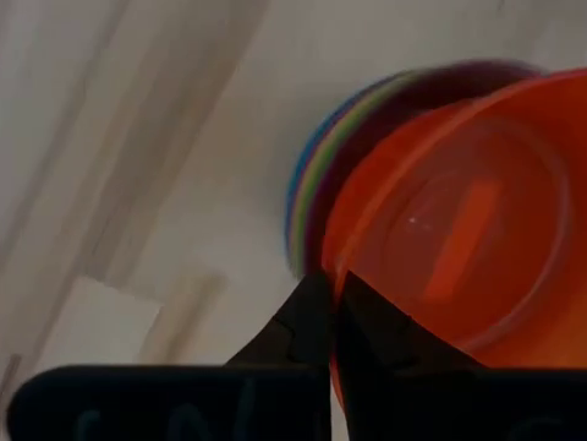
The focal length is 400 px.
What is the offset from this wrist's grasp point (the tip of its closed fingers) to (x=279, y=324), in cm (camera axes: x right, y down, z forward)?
(-1.4, -0.1, -3.6)

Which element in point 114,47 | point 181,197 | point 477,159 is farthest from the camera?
point 181,197

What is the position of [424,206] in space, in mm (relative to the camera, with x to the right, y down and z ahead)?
(44, -5, 133)

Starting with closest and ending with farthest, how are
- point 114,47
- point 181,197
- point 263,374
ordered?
point 263,374 → point 114,47 → point 181,197

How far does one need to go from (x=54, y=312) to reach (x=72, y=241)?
0.123 ft

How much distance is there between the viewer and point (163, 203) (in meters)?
0.186

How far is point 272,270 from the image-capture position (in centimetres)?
20.6

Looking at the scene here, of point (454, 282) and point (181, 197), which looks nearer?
point (454, 282)

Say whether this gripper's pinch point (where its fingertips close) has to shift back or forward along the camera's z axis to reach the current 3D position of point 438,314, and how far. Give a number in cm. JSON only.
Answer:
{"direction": "forward", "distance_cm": 3.5}

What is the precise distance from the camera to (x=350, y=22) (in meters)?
0.181

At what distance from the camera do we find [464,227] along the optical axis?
0.137 meters

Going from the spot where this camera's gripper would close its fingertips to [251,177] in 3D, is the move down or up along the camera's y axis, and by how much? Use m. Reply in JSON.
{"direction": "up", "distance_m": 0.041}

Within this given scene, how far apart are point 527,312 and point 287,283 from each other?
0.111 m

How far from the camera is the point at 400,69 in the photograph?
19.1 centimetres

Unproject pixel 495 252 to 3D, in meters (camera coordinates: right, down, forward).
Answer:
(0.073, 0.012, 0.141)

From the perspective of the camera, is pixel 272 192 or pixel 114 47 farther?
pixel 272 192

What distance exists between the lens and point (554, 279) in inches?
5.68

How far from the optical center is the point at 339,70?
0.186 m

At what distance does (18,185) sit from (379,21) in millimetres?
177

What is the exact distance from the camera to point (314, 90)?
18.6cm

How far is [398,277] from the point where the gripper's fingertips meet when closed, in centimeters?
3.9

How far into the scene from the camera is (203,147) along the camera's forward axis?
0.183 m

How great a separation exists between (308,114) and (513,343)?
5.09 inches

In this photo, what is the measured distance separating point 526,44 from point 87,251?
241 millimetres

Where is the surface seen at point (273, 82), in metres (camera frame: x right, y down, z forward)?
(-0.009, -0.063, 0.181)

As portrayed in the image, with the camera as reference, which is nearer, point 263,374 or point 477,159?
point 263,374

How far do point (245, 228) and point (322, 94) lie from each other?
74 millimetres
